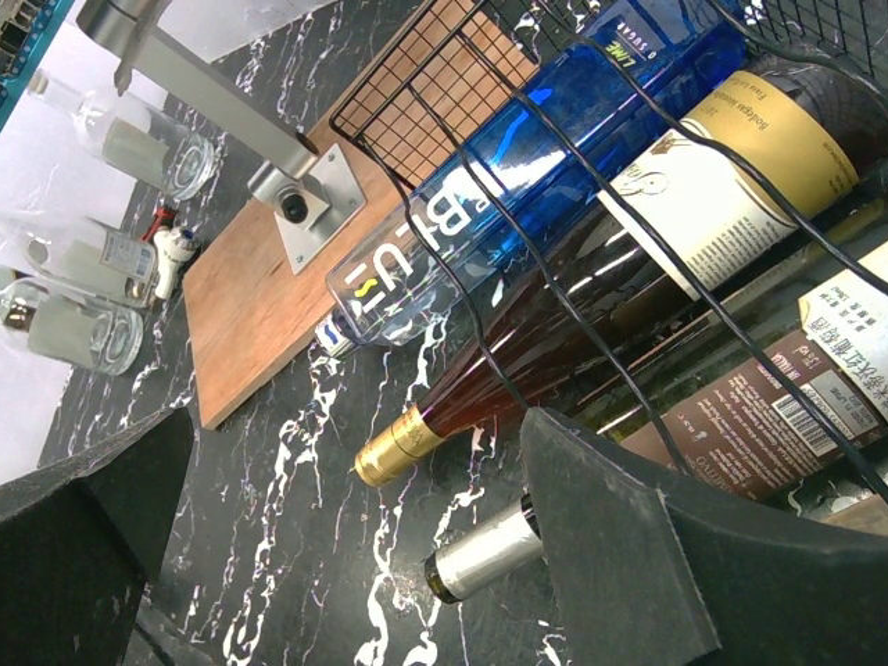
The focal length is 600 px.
Suppose the frame were flipped horizontally; would the wine bottle seen at (788, 114) then be rightward of the gold cap seen at (404, 443)? Return JSON.

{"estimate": "no"}

Between the wine bottle seen at (788, 114) and the gold cap seen at (404, 443), which would min() with key set to pixel x return, the gold cap seen at (404, 443) or the wine bottle seen at (788, 114)? Return JSON.

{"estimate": "the gold cap"}

Which of the image's two halves, left or right, should you print if you want the part of the wine rack seen at (878, 33) out of the print? Return JSON.

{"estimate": "left"}

Which fits the blank to make this false, farther from or closer to: 'the gold cap seen at (404, 443) is ___ the camera than the wine bottle seen at (788, 114)'? Return JSON.

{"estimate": "closer to"}

If a fog effect that thickens with distance were added to this image, which of the gold cap seen at (404, 443) or the wine bottle seen at (788, 114) would look more washed out? Return JSON.

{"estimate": "the gold cap"}

